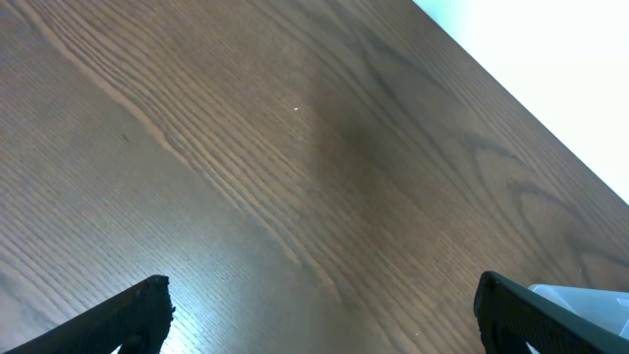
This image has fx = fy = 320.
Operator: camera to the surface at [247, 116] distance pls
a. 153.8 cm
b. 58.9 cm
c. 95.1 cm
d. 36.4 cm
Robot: d.
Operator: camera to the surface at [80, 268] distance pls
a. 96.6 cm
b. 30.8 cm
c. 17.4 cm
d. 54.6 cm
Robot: b.
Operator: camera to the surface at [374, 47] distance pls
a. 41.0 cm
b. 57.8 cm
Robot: a.
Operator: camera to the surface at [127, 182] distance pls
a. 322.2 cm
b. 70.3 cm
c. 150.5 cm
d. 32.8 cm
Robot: d.
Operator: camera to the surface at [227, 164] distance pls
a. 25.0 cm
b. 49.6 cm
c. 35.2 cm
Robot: c.
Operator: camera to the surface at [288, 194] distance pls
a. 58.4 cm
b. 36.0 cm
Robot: b.
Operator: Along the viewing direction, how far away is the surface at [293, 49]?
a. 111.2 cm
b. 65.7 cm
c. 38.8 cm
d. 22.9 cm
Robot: c.
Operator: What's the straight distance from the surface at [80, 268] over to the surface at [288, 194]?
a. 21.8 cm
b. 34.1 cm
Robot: a.
